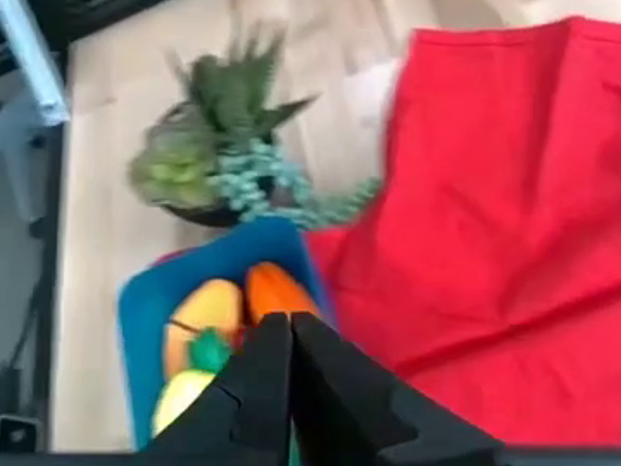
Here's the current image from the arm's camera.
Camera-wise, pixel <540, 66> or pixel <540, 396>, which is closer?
pixel <540, 396>
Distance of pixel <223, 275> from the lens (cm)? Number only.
36.9
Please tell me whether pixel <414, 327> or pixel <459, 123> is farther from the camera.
pixel <459, 123>
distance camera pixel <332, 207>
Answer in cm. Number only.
39.6
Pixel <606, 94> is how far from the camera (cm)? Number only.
38.1
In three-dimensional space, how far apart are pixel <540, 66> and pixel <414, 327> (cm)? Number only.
20.1
